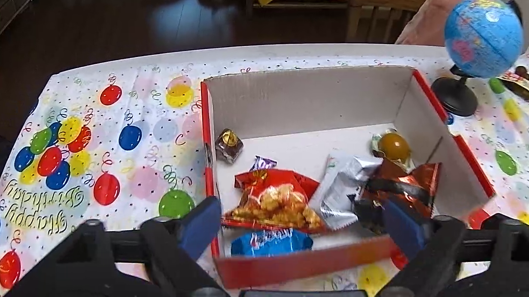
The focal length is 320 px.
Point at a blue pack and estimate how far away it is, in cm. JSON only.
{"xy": [270, 241], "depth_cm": 27.9}
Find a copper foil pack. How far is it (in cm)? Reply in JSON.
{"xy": [405, 181], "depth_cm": 34.4}
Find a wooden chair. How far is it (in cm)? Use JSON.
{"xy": [382, 10], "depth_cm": 89.5}
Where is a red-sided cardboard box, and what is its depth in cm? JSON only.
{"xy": [302, 263], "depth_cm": 24.8}
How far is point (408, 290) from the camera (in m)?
0.061
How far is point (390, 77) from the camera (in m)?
0.409
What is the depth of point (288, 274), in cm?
27.7
